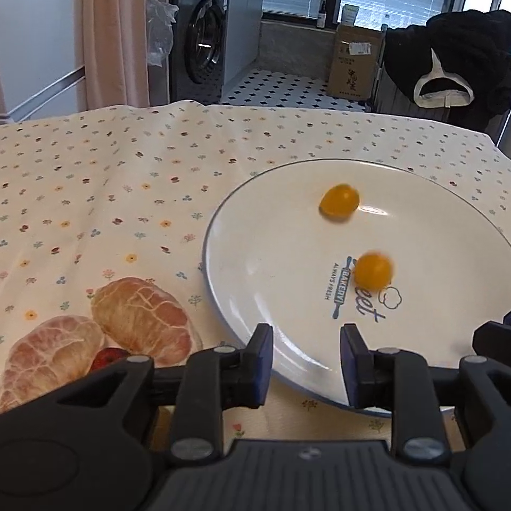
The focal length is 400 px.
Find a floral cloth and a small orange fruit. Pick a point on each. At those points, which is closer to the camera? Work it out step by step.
Floral cloth: at (6, 235), depth: about 24.4 cm
Small orange fruit: at (340, 202), depth: about 28.9 cm
Compare the depths: 24.4 < 28.9
Closer to the camera: floral cloth
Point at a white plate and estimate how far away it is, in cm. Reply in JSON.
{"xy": [275, 261], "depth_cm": 25.8}
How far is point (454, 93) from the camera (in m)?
1.050
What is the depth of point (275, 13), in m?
2.449
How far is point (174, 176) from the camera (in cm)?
32.6
